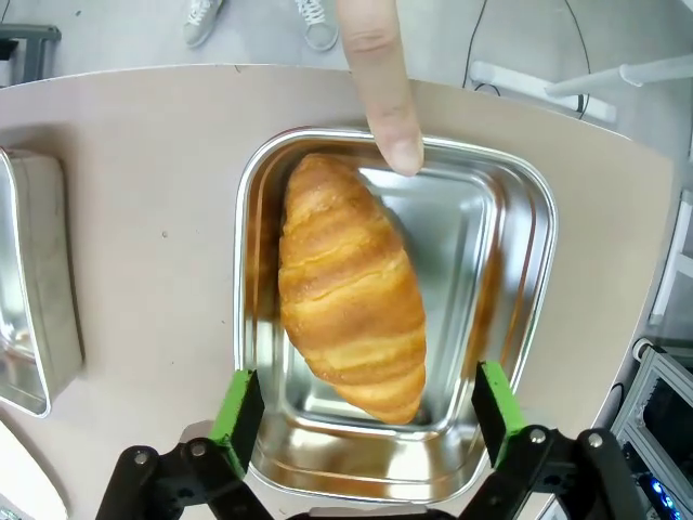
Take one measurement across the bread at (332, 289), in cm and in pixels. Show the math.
Real span ≈ 6.4 cm
Endpoints: (278, 292), (417, 286)
Span in the image = √((417 - 278)² + (292 - 286)²) = 139 px
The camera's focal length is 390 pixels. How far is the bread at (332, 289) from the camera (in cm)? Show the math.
Depth = focal length × real span / span in the image = 390 × 6.4 / 139 = 18.0 cm
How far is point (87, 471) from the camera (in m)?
0.29
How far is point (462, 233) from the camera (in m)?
0.20
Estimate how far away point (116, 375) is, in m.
0.24
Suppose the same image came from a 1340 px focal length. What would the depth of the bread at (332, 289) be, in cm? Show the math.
Depth = focal length × real span / span in the image = 1340 × 6.4 / 139 = 61.7 cm
